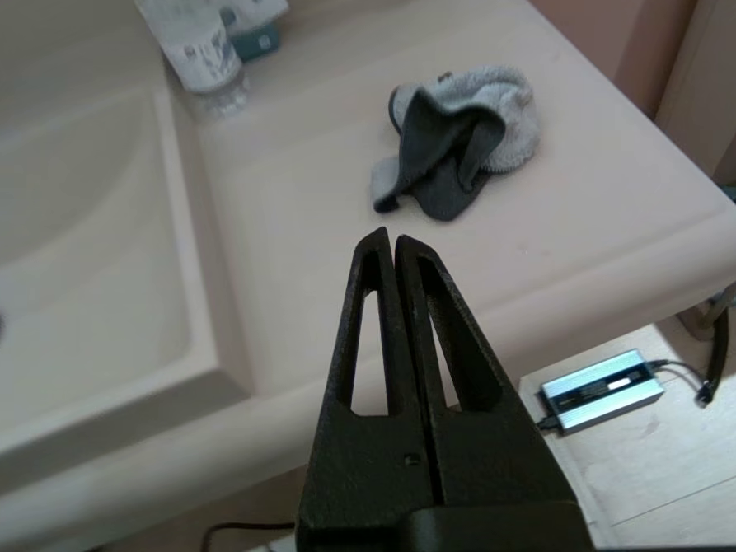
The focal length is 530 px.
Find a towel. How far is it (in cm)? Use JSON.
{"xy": [465, 114], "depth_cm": 40.8}
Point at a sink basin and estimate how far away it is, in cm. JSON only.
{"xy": [58, 234], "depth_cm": 58.4}
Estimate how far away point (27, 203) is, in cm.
57.2
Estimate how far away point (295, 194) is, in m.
0.475
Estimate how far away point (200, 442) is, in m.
0.369
